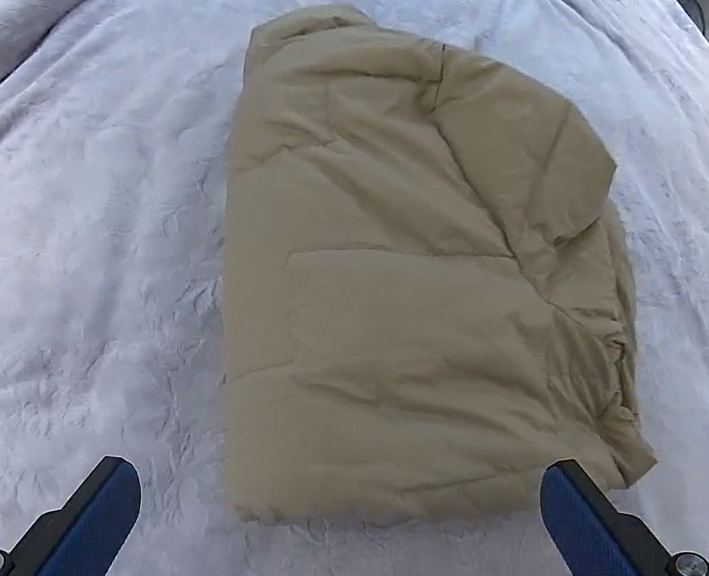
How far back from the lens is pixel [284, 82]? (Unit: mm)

About 321 mm.

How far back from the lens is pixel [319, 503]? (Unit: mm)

About 258 mm.

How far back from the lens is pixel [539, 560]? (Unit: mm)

About 274 mm.

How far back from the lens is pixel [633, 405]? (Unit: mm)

About 310 mm.

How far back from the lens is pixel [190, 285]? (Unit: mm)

About 351 mm.

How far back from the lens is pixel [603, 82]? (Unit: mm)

About 599 mm.

